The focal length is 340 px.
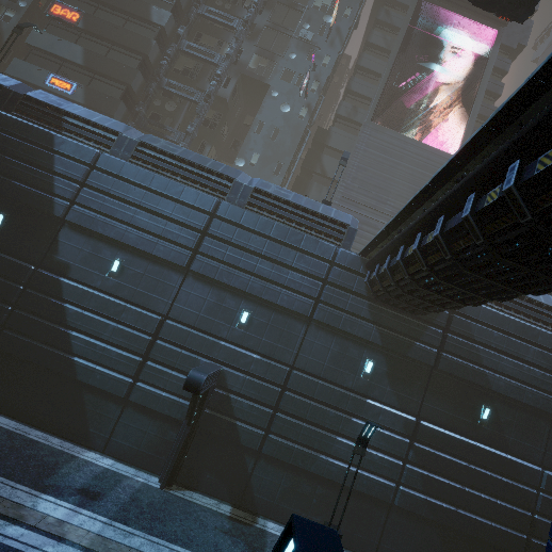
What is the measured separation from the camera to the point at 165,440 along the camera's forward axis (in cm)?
1447

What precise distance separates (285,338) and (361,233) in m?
15.4

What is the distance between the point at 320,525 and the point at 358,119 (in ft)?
117

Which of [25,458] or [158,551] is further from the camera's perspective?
[25,458]

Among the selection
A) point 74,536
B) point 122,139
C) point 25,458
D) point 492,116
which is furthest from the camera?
point 122,139

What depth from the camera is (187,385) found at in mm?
11223

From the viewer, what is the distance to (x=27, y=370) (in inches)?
591

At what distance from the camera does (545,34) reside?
66610 millimetres

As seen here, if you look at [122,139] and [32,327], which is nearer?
[32,327]

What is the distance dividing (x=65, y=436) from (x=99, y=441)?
1382 mm

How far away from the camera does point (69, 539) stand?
9295 mm

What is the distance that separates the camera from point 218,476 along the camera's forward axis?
14199mm

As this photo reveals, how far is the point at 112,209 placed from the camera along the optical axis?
53.0 ft

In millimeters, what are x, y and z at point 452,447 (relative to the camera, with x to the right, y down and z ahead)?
(7723, 7477, 14196)

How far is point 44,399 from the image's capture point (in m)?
14.8

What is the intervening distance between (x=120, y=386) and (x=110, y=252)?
5.91 m

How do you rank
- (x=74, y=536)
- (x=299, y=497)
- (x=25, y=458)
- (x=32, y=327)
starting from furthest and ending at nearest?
(x=32, y=327) → (x=299, y=497) → (x=25, y=458) → (x=74, y=536)

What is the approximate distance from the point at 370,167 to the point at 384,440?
72.4 ft

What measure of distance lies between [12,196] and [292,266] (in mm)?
12895

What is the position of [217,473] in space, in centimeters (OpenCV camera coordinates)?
(-236, 823, 1422)

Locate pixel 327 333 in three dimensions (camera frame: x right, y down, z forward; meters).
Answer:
(2.40, 2.61, 15.33)

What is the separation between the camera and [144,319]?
1521 centimetres

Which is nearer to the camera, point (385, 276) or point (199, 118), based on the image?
point (385, 276)
